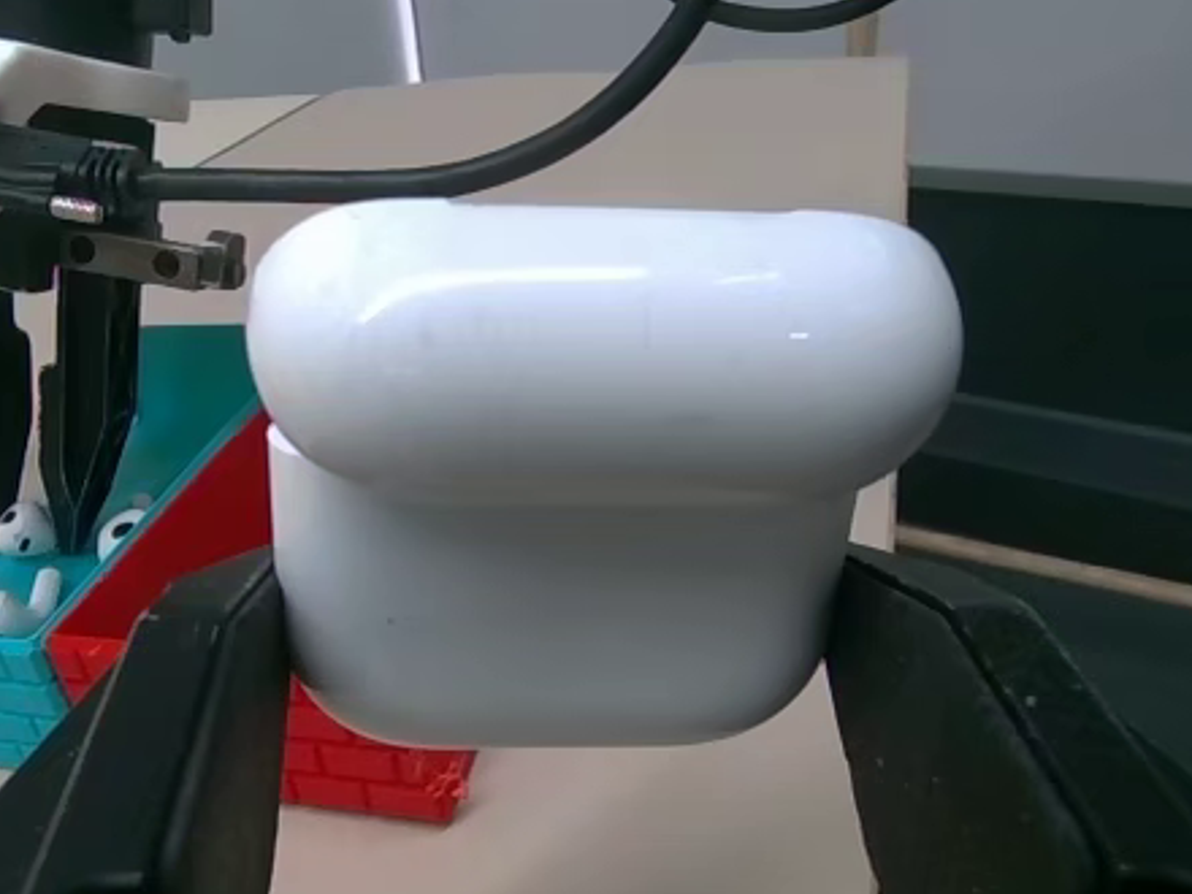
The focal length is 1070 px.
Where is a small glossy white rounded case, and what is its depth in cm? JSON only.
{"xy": [581, 440], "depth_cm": 7.2}
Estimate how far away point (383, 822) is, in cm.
19.0
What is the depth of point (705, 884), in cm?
17.0
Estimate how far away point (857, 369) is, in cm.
7.0
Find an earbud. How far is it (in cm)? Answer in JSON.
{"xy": [23, 529], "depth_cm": 26.3}
